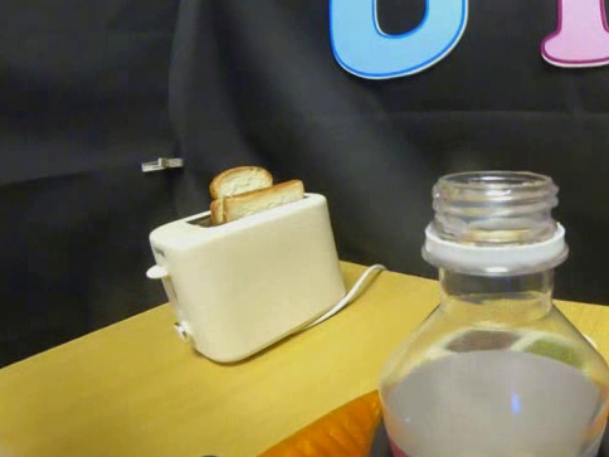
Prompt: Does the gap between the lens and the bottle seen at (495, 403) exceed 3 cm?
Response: Yes

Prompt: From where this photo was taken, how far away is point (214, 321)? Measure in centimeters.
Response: 43.2

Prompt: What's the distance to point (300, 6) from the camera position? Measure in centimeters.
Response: 71.4

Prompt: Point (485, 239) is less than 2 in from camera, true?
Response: No

